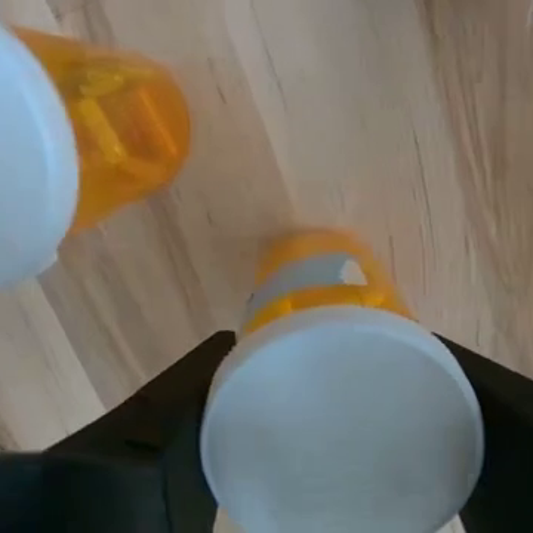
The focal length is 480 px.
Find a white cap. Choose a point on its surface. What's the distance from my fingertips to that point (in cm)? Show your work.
Where the fingertips would meet: pixel (330, 350), depth ≈ 10.9 cm
White cap: pixel (342, 434), depth ≈ 6.8 cm
Forward = object depth - fingertip depth = 6.8 - 10.9 = -4.1 cm
Right of the fingertips ≈ -0.2 cm
Down from the fingertips ≈ 0.5 cm
Straight-line distance = √(forward² + right² + down²) = √((-4.1)² + (-0.2)² + 0.5²) = 4.1 cm
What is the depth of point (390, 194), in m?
0.13
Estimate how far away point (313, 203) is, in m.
0.13
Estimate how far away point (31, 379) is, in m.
0.17
